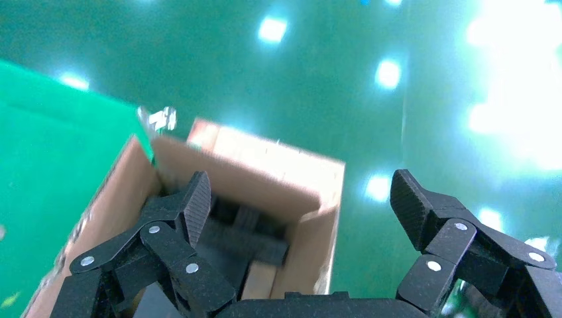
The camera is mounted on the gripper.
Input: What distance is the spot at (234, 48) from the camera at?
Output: 20.5 inches
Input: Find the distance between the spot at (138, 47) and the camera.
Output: 19.0 inches
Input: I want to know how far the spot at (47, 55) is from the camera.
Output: 17.5 inches
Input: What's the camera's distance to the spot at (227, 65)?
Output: 20.0 inches
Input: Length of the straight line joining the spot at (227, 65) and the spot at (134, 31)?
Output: 6.5 inches
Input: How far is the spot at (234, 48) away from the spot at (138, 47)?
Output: 6.4 inches
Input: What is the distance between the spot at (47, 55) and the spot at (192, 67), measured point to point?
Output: 8.6 inches
